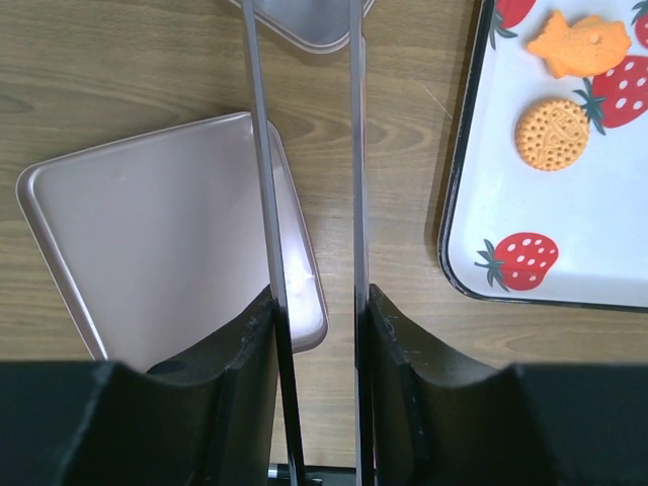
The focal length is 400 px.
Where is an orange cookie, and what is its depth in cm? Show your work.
Location: (585, 50)
Edges: (533, 41), (626, 53)
Size in pixels = sqrt((626 - 533)^2 + (53 - 41)^2) = 94 px
Physical size ≈ 5.9 cm
Depth = focal length * physical size / size in pixels = 400 * 5.9 / 94 = 25.1 cm
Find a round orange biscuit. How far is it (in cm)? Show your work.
Location: (552, 136)
Edges: (516, 135), (588, 135)
Size in pixels = 588 - 516 = 72 px
Physical size ≈ 5.0 cm
Depth = focal length * physical size / size in pixels = 400 * 5.0 / 72 = 27.8 cm
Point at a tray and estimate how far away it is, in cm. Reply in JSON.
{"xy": [145, 222], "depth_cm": 28.7}
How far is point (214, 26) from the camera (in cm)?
25.2
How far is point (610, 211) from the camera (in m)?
0.298
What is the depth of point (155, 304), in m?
0.308
